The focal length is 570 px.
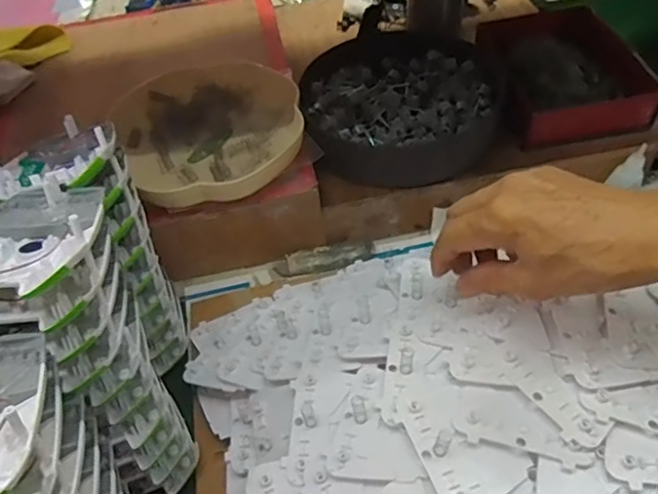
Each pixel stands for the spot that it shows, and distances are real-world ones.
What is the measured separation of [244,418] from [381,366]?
0.12m

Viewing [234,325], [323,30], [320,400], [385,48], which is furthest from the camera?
[323,30]

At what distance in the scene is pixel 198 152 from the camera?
576 millimetres

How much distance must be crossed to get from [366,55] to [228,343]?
0.39 meters

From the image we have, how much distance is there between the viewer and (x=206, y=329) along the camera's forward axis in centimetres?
54.0

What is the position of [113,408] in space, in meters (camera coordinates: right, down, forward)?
(-0.151, 0.113, 0.396)

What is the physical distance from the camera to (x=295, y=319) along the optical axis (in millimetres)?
486

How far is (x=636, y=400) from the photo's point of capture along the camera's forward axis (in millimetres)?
366

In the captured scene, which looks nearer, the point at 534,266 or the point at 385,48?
the point at 534,266

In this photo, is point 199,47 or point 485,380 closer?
point 485,380

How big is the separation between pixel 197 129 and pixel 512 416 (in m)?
0.41

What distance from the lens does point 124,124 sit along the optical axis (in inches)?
23.69

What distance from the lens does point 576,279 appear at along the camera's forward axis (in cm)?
32.8

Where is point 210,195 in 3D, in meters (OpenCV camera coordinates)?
(-0.109, -0.047, 0.521)

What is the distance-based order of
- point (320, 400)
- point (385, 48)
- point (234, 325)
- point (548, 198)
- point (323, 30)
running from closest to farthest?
point (548, 198) → point (320, 400) → point (234, 325) → point (385, 48) → point (323, 30)

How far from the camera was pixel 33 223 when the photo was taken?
0.36 m

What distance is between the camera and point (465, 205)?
1.252ft

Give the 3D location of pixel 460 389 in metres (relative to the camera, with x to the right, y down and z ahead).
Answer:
(0.088, 0.096, 0.388)

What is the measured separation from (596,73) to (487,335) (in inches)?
14.58

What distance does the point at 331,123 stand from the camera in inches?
23.42

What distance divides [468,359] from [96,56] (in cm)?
61.6

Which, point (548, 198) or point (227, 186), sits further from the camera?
point (227, 186)

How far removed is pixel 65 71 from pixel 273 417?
21.09 inches
